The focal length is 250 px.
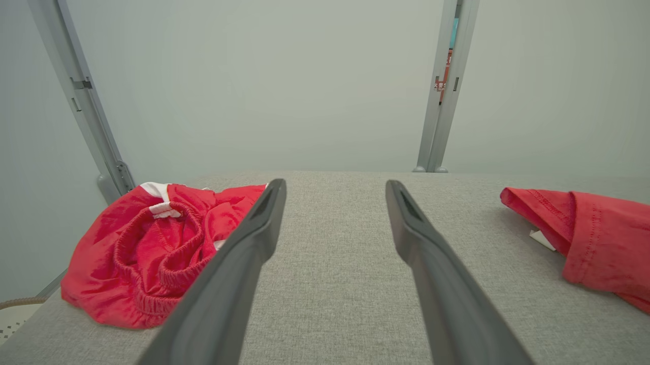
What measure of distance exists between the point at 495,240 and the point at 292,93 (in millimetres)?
567

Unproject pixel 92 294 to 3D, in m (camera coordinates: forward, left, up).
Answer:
(0.205, 0.202, -0.104)

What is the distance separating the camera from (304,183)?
0.408 meters

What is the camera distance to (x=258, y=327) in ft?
0.653

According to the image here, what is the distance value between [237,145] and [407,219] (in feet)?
2.403

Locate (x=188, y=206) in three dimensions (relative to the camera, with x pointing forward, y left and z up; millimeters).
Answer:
(288, 159, -37)

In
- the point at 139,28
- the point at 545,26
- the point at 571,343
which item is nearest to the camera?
the point at 571,343

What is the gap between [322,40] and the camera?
0.608 metres

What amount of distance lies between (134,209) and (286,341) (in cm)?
24.4

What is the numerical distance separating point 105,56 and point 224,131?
0.366 m

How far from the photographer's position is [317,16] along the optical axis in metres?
0.584

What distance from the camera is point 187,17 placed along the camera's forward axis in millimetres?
596

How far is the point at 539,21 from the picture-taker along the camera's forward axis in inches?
21.97

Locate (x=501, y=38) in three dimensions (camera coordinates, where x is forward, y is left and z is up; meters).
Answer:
(0.581, -0.429, 0.334)

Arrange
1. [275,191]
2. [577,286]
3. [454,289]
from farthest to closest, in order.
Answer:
[577,286] → [275,191] → [454,289]

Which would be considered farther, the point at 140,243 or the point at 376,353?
the point at 140,243

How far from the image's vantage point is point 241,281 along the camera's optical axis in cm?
6.7

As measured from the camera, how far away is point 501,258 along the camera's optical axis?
0.834 feet

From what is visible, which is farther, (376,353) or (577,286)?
(577,286)

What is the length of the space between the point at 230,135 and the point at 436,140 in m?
0.603

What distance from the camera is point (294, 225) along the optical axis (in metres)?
0.307

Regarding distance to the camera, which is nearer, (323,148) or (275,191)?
(275,191)

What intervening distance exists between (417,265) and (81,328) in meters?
0.292
